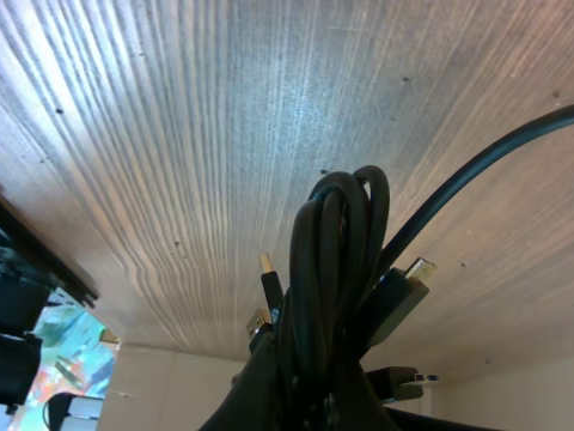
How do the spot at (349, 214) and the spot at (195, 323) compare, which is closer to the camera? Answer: The spot at (349, 214)
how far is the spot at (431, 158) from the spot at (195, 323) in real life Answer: 55.8 centimetres
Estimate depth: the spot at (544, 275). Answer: 35.7 centimetres
